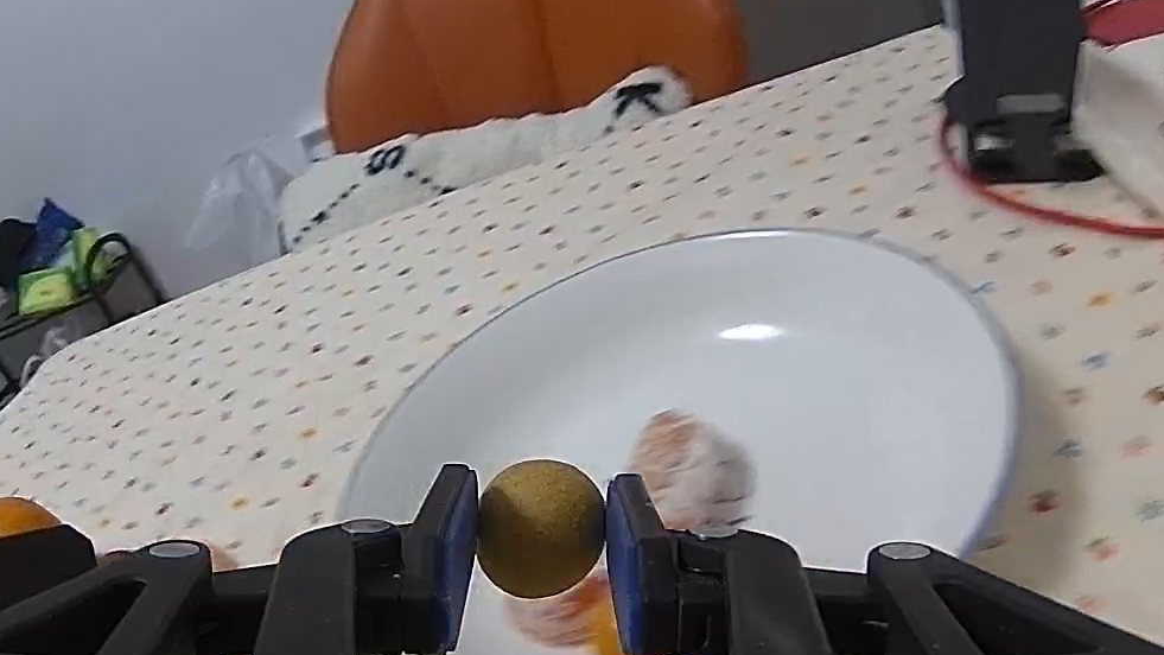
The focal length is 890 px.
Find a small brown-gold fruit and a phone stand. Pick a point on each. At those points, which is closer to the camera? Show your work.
Small brown-gold fruit: pixel (541, 528), depth ≈ 12.5 cm
Phone stand: pixel (1024, 77), depth ≈ 35.6 cm
Compare the depths: 12.5 < 35.6
Answer: small brown-gold fruit
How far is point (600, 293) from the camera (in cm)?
33.5
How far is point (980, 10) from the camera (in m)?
0.37
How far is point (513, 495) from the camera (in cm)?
12.8
